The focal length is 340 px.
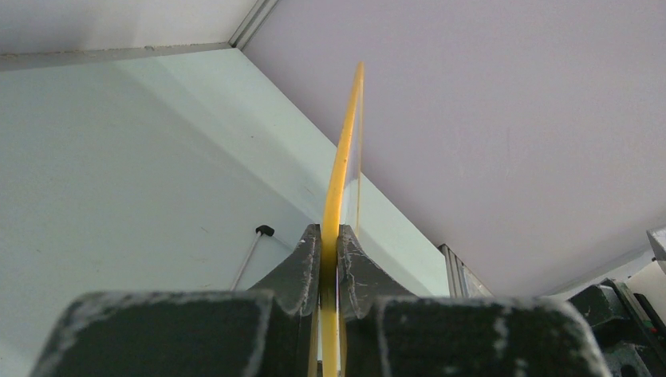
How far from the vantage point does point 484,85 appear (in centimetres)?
74.1

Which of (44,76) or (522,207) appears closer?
(44,76)

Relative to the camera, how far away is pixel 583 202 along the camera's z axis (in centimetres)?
79.4

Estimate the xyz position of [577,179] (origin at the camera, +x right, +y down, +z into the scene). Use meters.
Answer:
(0.561, -0.020, 0.778)

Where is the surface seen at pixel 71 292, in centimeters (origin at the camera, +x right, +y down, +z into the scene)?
(-19.0, 7.5, 24.8)

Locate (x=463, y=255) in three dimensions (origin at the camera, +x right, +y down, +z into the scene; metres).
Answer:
(0.352, 0.180, 0.917)

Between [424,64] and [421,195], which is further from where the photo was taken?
[421,195]

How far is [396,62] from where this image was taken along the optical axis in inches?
29.74

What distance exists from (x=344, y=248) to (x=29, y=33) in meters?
0.437

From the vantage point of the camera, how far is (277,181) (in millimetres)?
536

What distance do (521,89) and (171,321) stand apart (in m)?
0.846

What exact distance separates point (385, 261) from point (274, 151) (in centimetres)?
28.0

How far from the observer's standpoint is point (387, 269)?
60.9cm

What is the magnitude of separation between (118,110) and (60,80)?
0.059 m

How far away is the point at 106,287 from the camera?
0.267 meters

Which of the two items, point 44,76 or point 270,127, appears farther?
point 270,127

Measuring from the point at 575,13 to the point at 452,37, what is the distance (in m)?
0.229

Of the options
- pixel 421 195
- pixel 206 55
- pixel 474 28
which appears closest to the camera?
pixel 206 55

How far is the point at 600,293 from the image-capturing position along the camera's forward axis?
21.3 centimetres

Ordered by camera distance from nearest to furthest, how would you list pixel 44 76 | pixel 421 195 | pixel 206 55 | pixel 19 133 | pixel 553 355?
pixel 553 355 < pixel 19 133 < pixel 44 76 < pixel 206 55 < pixel 421 195

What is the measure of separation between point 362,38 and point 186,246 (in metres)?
0.598

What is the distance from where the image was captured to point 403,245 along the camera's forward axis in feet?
2.394

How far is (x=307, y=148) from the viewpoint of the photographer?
27.31 inches
